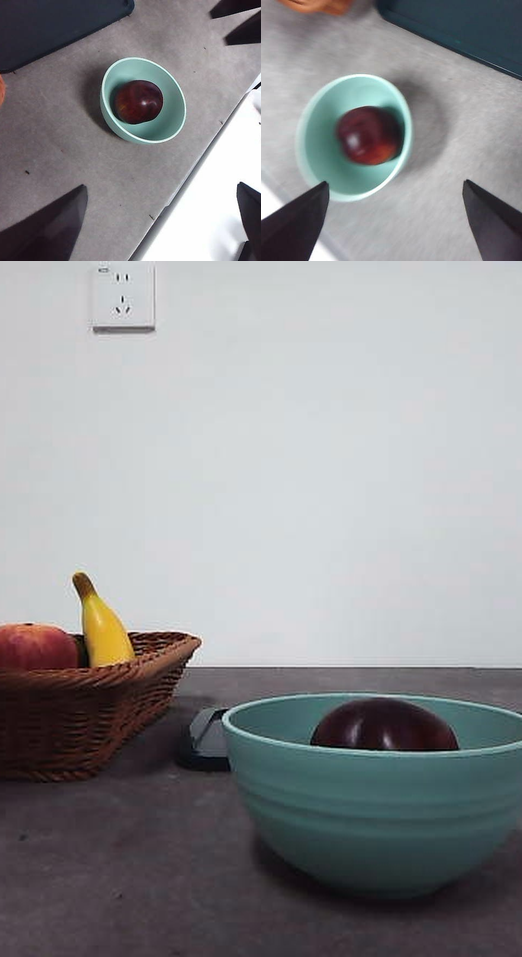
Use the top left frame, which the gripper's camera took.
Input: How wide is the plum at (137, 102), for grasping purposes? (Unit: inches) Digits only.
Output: 2.5
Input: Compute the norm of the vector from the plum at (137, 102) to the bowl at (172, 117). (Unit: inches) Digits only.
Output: 2.7
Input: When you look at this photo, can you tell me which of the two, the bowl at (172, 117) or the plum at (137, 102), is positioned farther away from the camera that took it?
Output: bowl
